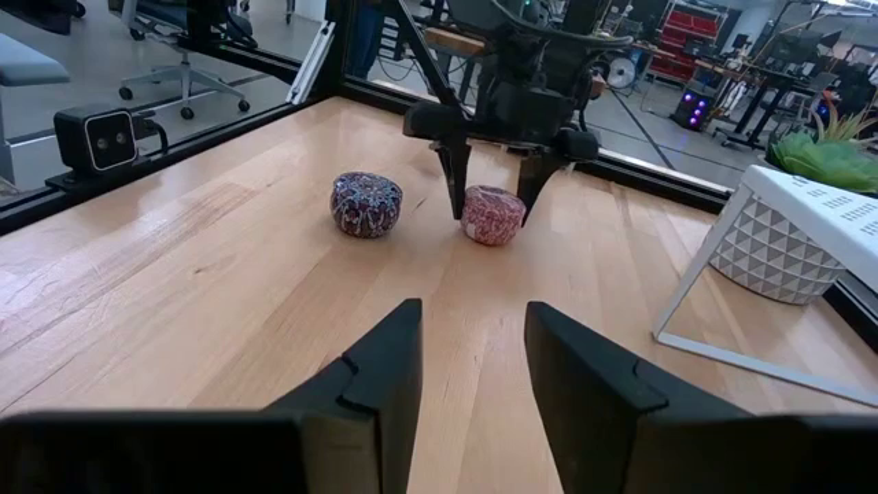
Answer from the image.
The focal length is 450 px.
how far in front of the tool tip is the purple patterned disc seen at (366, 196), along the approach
~0.266m
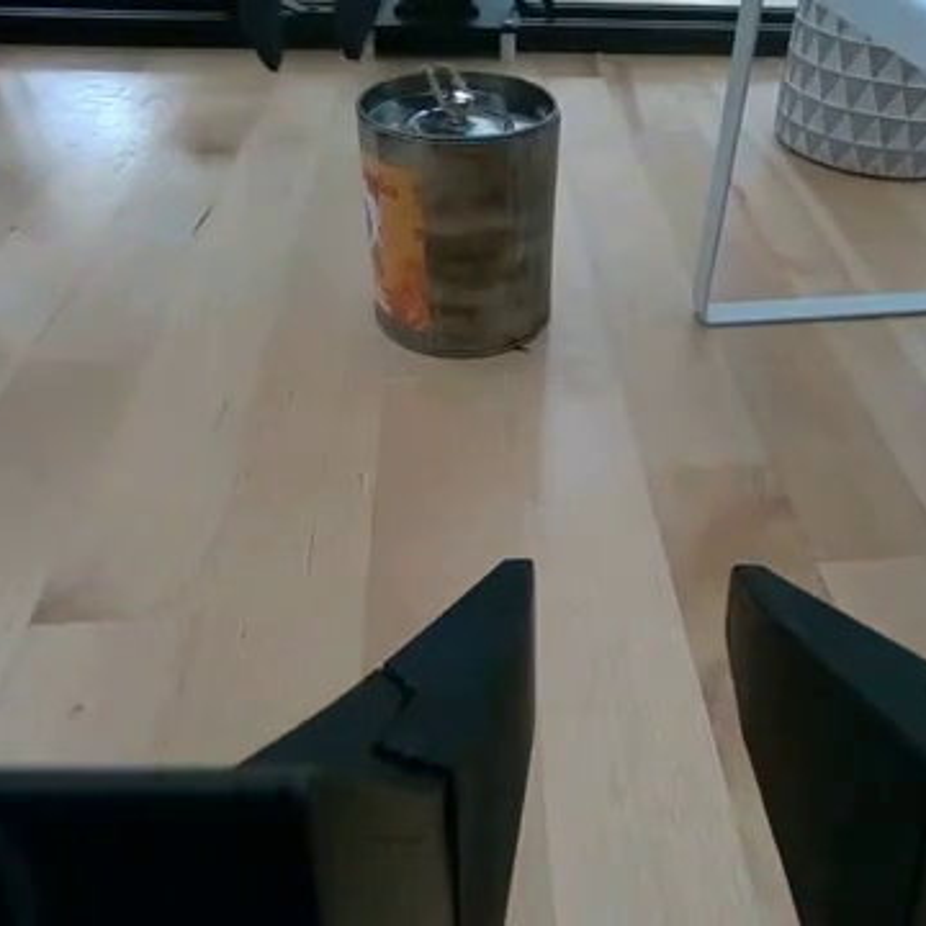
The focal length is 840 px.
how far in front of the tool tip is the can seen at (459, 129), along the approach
~0.218m
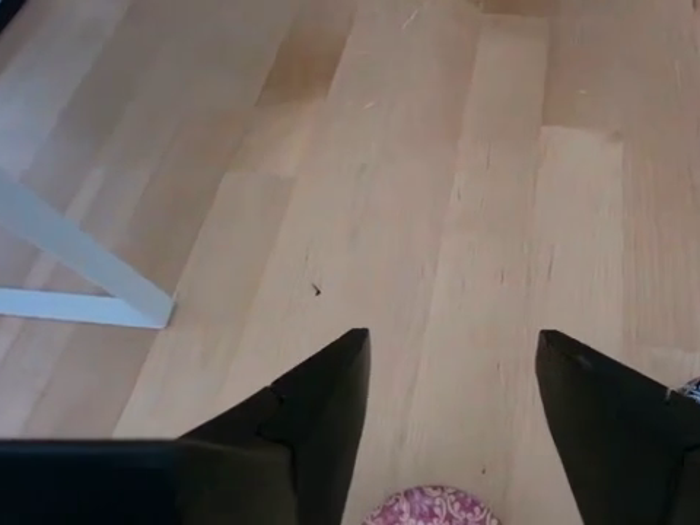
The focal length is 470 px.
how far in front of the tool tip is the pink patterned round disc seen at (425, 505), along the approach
~0.035m
